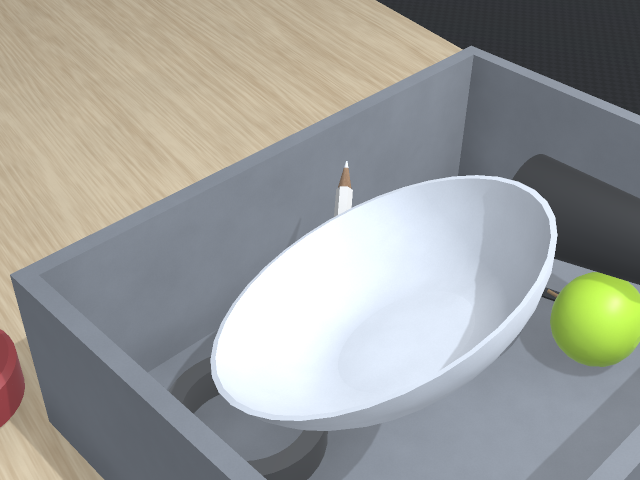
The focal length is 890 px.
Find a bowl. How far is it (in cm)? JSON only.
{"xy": [387, 305], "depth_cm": 50.3}
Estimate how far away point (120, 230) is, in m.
0.511
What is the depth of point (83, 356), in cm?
44.9
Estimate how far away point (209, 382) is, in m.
0.556
